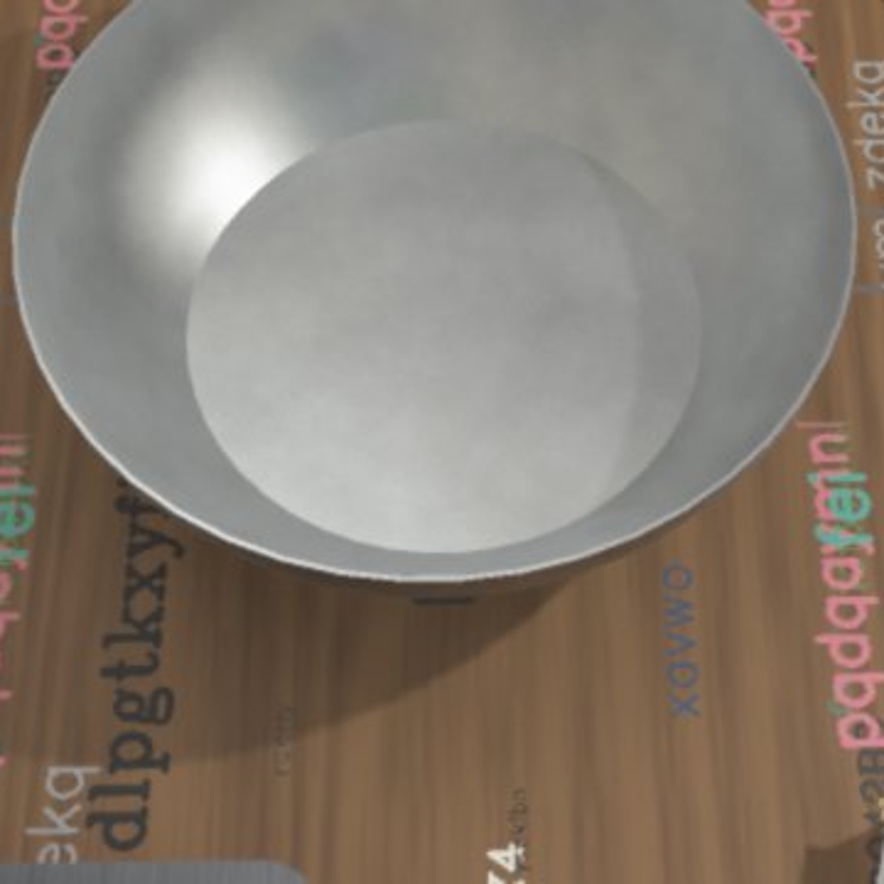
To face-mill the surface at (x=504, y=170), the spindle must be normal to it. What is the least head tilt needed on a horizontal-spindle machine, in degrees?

90°

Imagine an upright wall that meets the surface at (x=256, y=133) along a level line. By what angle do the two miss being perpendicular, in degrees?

46°

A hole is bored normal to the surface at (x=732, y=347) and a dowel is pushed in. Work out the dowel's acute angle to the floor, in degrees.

44°

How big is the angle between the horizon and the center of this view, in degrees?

60°

